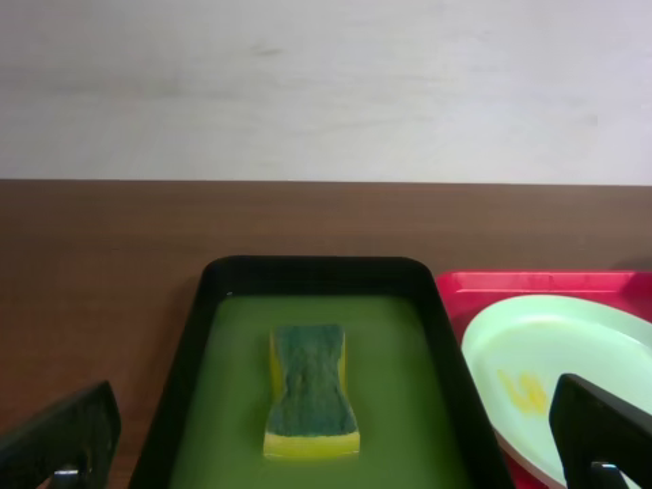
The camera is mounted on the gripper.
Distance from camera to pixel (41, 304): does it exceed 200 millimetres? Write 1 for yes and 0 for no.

1

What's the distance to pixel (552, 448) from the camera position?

271 millimetres

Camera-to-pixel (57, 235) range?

479 millimetres

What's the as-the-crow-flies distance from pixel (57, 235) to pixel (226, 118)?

239 millimetres

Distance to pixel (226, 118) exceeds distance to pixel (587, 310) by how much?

207 millimetres

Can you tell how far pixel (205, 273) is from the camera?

357 millimetres

